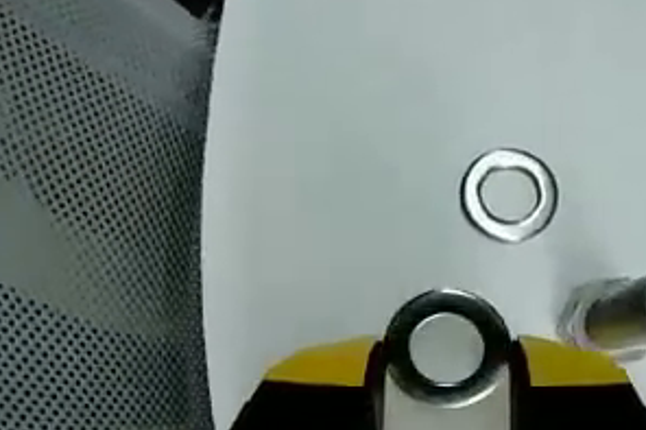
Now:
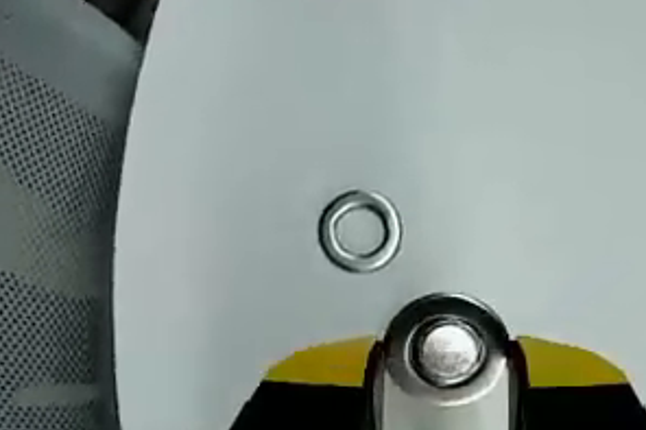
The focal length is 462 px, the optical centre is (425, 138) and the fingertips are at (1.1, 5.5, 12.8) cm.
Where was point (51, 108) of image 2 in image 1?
[112, 101]
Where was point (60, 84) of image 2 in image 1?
[121, 72]
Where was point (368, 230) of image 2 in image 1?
[518, 194]
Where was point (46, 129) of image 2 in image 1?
[107, 126]
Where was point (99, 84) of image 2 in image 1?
[167, 74]
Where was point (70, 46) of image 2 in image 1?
[134, 28]
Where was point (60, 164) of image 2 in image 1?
[124, 169]
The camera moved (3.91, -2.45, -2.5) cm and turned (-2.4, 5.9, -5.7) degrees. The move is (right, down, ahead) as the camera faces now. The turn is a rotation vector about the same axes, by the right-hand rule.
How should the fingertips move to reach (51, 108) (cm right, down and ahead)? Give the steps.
Same point in image 1: (112, 101)
Lens distortion: too large to triangulate
Estimated depth ≈ 17.8 cm
Right of the camera ≈ -19.2 cm
Down from the camera ≈ -1.6 cm
Offset = (right, down, depth) - fingertips = (-19.2, -1.6, 17.8) - (1.1, 5.5, 12.8) = (-20.3, -7.1, 5.0) cm
Between the fingers? no
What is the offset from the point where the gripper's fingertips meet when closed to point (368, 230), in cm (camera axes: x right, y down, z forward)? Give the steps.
Same point in image 1: (518, 194)
Lens distortion: small
Without the rotation = (518, 194) rotated by (2.4, -5.9, 5.7) degrees = (464, 180)
Disparity in x = 464 - 368 = 96 px
Pixels from centre = 464 - 425 = 39 px
Depth = (focal length · move right - pixels from centre · move ahead) / disparity = (462 · 3.91 - 39 · (-2.5)) / 96 = (1806.42 - (-97.5)) / 96 = 1903.92 / 96 = 19.8 cm
Right of the camera = (x - centre x) · depth / focal length = (368 - 425) · 19.8 / 462 = -2.4 cm
Down from the camera = (y - centre y) · depth / focal length = (230 - 138) · 19.8 / 462 = 3.9 cm
Offset = (right, down, depth) - fingertips = (-2.4, 3.9, 19.8) - (1.1, 5.5, 12.8) = (-3.5, -1.6, 7.0) cm
Between the fingers? no
